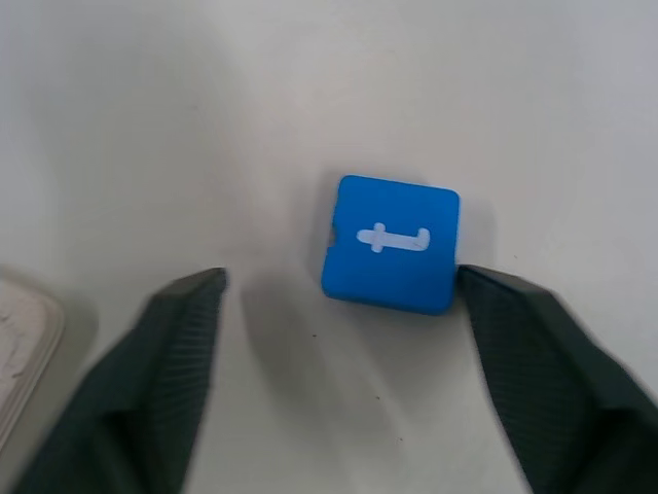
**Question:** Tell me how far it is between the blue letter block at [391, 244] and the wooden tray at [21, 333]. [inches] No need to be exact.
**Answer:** About 4 inches.

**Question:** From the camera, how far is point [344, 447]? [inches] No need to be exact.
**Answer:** Looks like 4 inches.

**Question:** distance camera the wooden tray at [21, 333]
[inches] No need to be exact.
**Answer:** I'd estimate 4 inches.

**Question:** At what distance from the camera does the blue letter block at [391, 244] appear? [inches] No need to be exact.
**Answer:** Depth: 4 inches.

